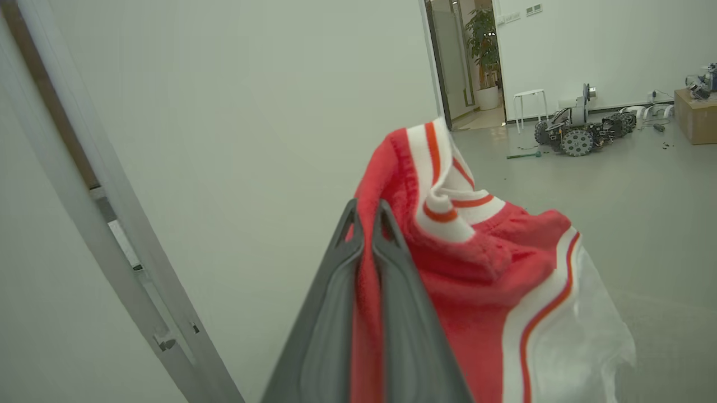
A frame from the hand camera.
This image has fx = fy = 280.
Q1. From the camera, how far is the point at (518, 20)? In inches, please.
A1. Roughly 105.6 in.

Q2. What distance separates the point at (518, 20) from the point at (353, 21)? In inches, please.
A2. Roughly 111.8 in.

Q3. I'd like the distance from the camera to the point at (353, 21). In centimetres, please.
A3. Roughly 72.7 cm.

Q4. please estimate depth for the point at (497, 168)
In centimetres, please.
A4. Roughly 227.6 cm.

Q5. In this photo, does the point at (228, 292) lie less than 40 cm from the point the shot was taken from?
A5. No.

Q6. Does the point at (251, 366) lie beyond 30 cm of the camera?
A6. Yes.

